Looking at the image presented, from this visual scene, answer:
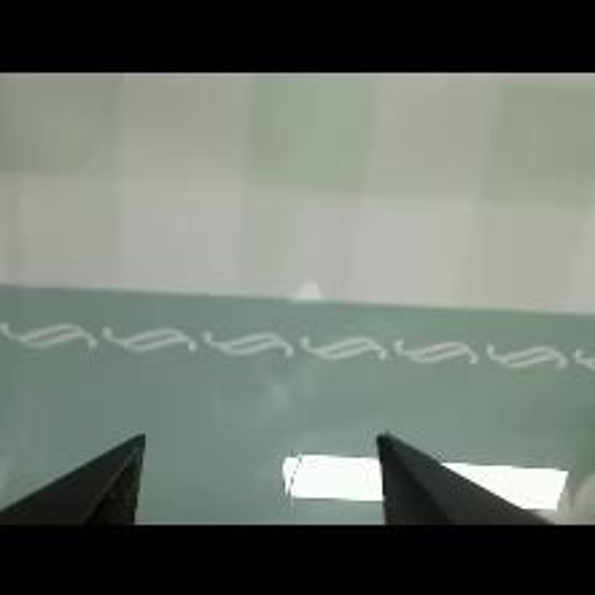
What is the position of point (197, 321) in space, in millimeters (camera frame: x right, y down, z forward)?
(-37, 9, 230)

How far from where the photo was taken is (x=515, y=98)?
0.22m

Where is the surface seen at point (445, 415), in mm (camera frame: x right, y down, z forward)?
(62, 50, 262)

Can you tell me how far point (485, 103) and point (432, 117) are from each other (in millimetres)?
18

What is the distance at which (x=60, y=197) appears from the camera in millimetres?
206

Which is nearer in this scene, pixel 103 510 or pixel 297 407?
pixel 103 510

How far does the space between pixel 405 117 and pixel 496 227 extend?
0.05m

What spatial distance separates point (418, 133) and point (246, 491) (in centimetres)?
15.9

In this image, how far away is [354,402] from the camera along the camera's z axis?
0.25 m

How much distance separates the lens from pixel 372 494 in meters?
0.27

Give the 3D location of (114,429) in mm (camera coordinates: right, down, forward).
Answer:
(-73, 53, 241)

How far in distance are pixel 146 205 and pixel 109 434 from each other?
9.5cm

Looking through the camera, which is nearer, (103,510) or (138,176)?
(103,510)

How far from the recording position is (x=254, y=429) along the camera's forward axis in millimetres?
251

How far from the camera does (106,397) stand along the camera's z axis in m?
0.23

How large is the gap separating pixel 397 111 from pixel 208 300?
9.2cm

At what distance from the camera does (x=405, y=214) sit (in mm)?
226

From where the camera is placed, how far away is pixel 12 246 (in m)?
0.21

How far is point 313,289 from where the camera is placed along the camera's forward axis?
232mm

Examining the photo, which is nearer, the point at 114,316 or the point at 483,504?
the point at 483,504

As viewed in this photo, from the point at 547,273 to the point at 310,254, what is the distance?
0.302ft
